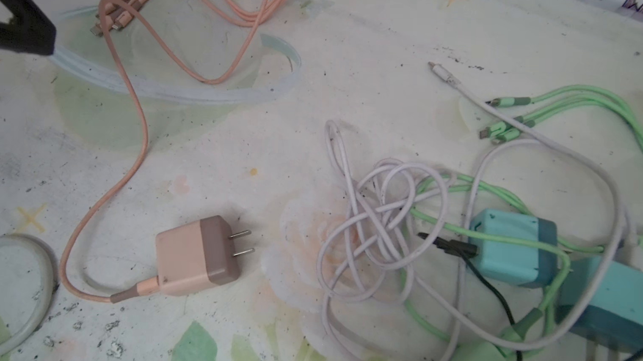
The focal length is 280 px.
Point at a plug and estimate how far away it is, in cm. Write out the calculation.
Pixel: (196, 257)
Edges: (175, 227), (194, 292)
Apparent span = √((194 − 175)² + (292 − 227)²) = 68 px
Real span ≈ 4.3 cm
Depth = focal length × real span / apparent span = 280 × 4.3 / 68 = 17.7 cm
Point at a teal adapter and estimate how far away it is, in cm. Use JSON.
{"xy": [523, 266], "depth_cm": 17.6}
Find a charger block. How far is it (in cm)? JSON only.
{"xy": [619, 321], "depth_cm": 16.6}
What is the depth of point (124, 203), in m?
0.23
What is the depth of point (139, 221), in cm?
22.2
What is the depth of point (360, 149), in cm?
23.7
